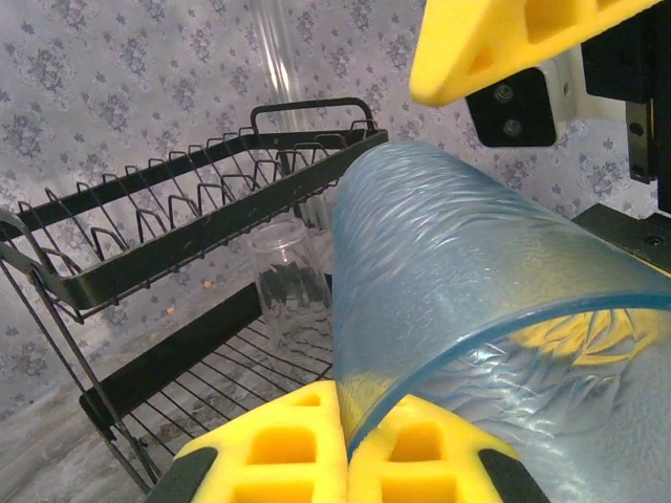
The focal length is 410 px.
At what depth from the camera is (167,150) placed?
0.638 metres

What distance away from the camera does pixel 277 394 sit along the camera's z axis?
442mm

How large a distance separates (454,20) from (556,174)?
56.3 centimetres

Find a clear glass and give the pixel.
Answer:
(288,283)

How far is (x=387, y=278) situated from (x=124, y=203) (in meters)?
0.608

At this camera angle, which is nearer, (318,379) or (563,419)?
(563,419)

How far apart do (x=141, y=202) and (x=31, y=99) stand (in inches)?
7.14

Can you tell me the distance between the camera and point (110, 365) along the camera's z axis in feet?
1.789

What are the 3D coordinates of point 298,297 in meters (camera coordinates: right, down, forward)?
(-0.044, 0.047, 0.428)

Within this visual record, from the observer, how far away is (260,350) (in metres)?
0.514

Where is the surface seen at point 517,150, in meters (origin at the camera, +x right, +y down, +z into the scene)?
(0.256, -0.148, 0.593)

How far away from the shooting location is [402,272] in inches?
3.41

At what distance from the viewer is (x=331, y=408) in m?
0.077

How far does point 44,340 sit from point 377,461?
628 millimetres

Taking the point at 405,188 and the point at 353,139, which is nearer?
the point at 405,188

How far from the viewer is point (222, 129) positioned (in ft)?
2.330

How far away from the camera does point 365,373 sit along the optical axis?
2.85 inches

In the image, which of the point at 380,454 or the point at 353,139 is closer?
the point at 380,454
